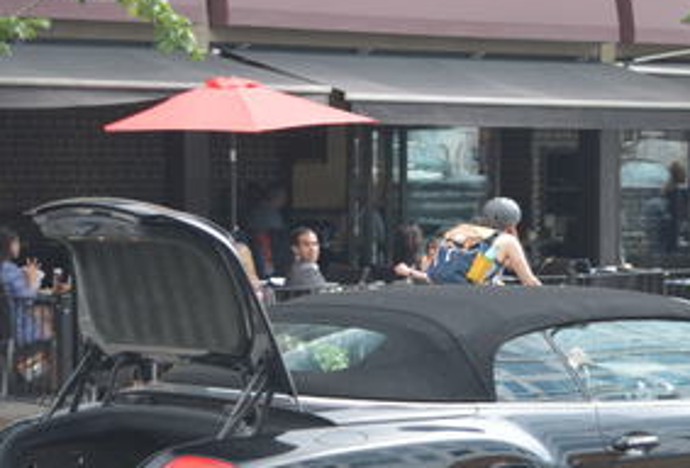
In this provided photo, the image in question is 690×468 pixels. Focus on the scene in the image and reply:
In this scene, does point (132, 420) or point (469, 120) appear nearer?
point (132, 420)

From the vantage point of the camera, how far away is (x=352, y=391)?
23.3ft

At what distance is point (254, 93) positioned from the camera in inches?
656

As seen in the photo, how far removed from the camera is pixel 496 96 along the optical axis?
751 inches

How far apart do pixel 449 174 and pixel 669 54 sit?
2.89 metres

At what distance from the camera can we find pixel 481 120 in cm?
1856

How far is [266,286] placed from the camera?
1594 cm

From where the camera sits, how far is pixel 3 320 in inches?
624

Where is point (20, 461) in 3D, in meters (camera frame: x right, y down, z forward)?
(-1.13, 0.80, 7.29)

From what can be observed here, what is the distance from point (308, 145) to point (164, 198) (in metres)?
1.75

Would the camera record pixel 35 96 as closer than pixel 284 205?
Yes

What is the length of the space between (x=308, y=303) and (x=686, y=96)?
13.7 m

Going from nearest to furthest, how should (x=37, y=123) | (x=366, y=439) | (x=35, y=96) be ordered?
(x=366, y=439) < (x=35, y=96) < (x=37, y=123)

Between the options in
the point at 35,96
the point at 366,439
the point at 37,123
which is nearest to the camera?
the point at 366,439

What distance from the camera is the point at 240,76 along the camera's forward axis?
60.8ft

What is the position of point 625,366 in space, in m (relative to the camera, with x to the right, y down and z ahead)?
(1.04, 0.49, 7.59)

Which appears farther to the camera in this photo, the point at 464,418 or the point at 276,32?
the point at 276,32

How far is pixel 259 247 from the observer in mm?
20252

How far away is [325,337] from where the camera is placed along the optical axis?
7460 mm

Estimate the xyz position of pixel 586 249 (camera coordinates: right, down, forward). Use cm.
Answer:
(272, 18, 2312)

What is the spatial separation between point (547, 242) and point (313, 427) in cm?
1655

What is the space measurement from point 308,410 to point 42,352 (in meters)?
8.92

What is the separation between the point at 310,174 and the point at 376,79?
2.55m
